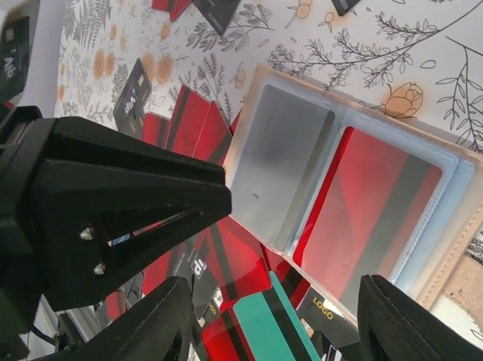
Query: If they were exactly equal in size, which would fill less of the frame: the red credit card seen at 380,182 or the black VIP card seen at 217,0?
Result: the black VIP card
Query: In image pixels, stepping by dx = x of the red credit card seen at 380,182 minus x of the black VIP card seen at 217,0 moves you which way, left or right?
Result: right
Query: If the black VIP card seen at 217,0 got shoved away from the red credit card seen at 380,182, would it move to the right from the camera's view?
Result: no
